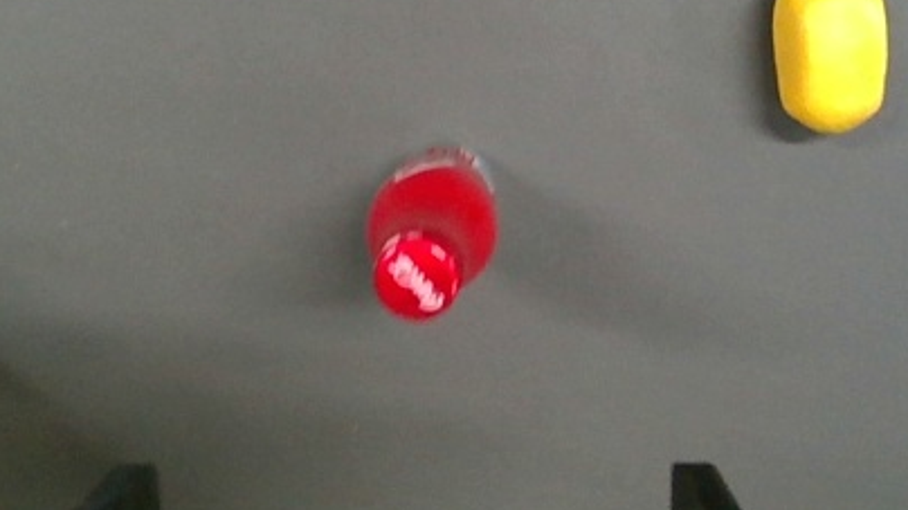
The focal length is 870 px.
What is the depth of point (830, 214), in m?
0.45
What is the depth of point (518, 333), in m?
0.46
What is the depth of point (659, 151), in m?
0.45
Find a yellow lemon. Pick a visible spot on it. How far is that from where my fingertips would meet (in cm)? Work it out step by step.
Where the fingertips would meet: at (406, 480), depth ≈ 15.5 cm
Yellow lemon: at (832, 25), depth ≈ 39.2 cm
Forward = object depth - fingertip depth = 39.2 - 15.5 = 23.7 cm
Right of the fingertips ≈ 17.9 cm
Down from the fingertips ≈ -12.5 cm
Straight-line distance = √(forward² + right² + down²) = √(23.7² + 17.9² + (-12.5)²) = 32.2 cm
